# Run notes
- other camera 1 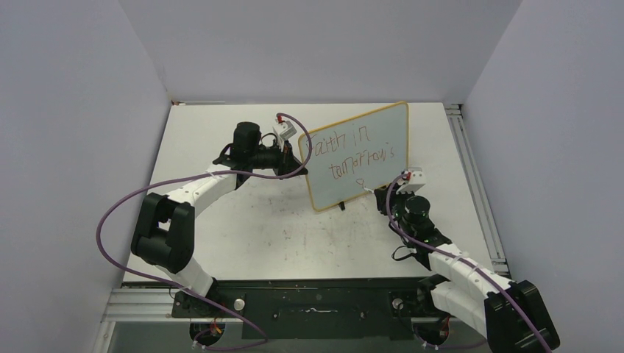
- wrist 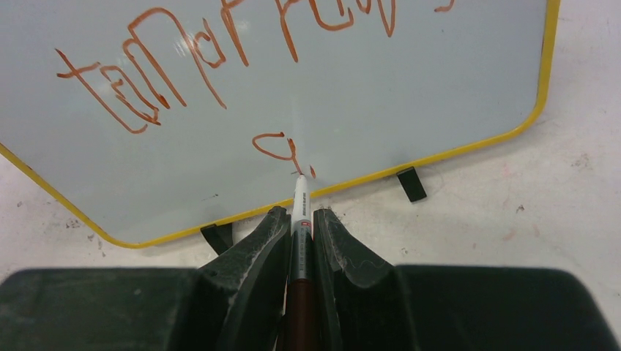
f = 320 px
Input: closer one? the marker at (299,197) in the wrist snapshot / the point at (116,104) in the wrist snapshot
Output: The marker at (299,197) in the wrist snapshot
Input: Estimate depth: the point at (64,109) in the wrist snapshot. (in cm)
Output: 19.5 cm
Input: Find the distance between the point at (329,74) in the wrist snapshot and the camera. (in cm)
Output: 19.5 cm
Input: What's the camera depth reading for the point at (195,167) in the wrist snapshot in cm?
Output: 23.0 cm
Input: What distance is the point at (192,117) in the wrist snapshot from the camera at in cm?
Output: 20.6 cm
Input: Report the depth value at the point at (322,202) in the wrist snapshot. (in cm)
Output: 26.7 cm
